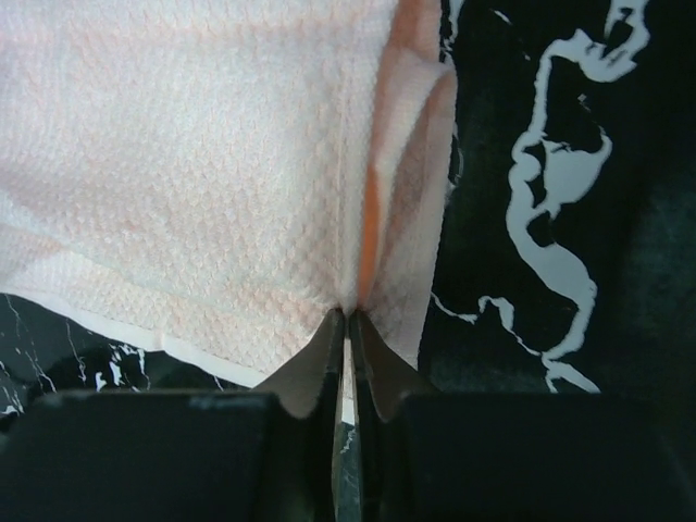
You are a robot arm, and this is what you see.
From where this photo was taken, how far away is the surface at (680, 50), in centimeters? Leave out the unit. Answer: 9.5
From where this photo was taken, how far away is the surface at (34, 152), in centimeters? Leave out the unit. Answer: 18.5
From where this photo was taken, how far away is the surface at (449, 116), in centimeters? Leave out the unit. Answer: 12.0
